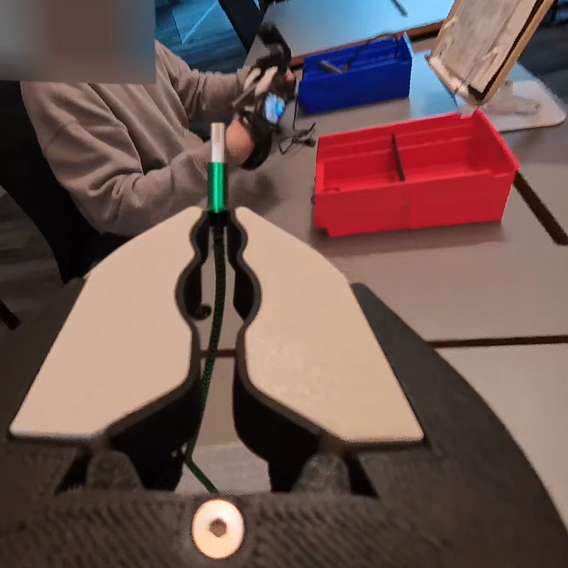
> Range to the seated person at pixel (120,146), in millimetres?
764
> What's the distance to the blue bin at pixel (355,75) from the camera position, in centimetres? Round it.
106
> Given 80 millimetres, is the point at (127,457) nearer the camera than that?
yes
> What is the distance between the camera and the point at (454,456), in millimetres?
71
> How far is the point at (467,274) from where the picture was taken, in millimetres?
642
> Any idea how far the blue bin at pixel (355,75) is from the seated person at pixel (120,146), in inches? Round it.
25
